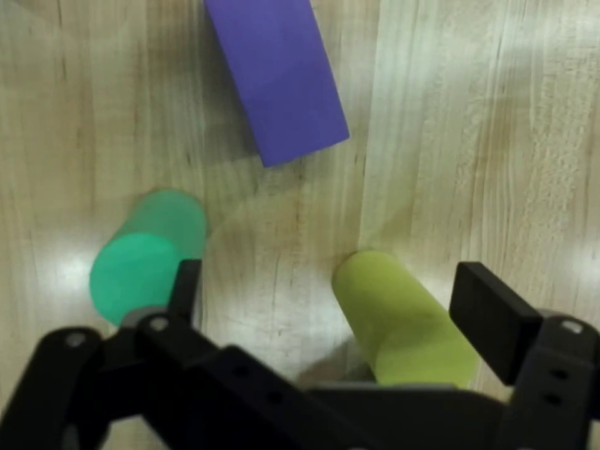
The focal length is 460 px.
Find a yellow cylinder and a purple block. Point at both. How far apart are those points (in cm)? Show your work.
Yellow cylinder: at (416, 349), depth ≈ 16.9 cm
Purple block: at (266, 29), depth ≈ 17.5 cm
Offset across the image ≈ 13.3 cm
Depth offset = 17.5 - 16.9 = 0.6 cm
Straight-line distance = √(offset across the image² + depth offset²) = √(13.3² + 0.6²) = 13.3 cm
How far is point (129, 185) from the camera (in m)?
0.23
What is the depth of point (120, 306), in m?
0.16
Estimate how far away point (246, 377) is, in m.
0.09
